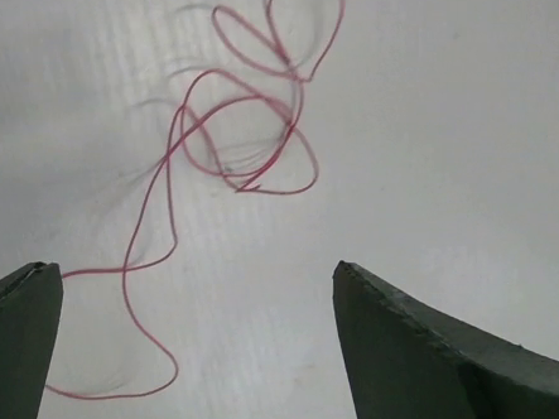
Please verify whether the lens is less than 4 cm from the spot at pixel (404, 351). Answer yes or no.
no
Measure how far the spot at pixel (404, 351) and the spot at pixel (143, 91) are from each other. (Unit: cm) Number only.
15.8
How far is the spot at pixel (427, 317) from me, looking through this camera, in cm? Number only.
10.7
